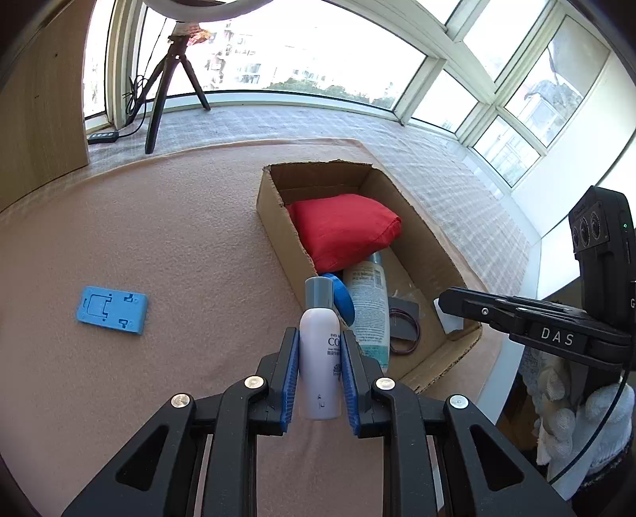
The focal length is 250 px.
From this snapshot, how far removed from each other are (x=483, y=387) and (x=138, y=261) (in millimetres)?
449

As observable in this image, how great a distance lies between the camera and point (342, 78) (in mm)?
538

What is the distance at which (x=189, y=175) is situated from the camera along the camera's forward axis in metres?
0.273

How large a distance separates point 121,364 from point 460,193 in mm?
779

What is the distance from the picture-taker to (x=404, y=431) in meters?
0.051

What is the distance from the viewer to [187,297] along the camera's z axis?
19.7 centimetres

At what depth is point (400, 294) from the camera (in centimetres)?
28.2

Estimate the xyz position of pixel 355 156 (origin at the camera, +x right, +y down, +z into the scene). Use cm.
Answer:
(7.2, -22.8, 44.7)

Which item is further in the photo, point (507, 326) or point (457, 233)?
point (457, 233)

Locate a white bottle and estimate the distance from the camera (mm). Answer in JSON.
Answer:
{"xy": [320, 370], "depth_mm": 95}

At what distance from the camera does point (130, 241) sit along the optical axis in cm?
19.9

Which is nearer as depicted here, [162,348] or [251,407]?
[251,407]

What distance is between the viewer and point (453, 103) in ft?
2.826

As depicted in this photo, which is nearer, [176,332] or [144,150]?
[176,332]

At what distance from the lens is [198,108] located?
380 mm

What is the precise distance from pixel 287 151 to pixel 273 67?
290 mm

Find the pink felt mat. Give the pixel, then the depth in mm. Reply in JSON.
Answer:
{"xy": [179, 247], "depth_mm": 219}

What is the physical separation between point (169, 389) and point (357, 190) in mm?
332

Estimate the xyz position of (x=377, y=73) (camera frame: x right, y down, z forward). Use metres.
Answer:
(0.181, -0.619, 0.566)
